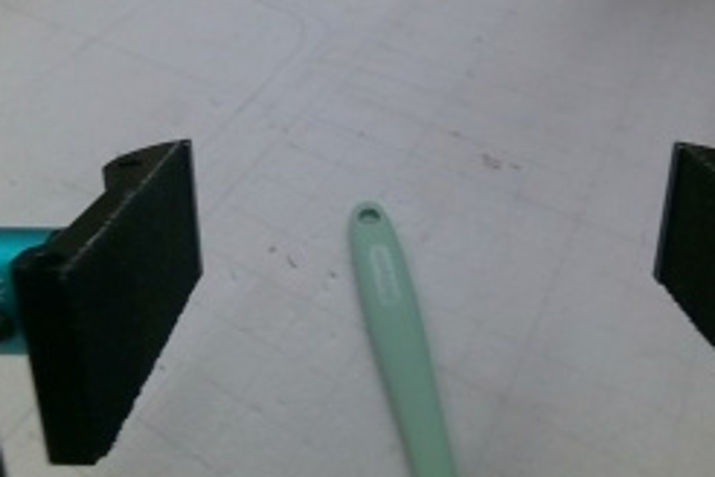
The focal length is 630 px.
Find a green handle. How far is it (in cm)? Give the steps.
Location: (382, 271)
Edges: (376, 357), (424, 346)
Apparent size = √((424 − 376)² + (357 − 346)²) = 49 px
Real size ≈ 1.6 cm
Depth = focal length × real size / apparent size = 630 × 1.6 / 49 = 20.6 cm
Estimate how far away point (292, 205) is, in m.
0.247
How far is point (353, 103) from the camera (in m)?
0.288
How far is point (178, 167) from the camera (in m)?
0.100
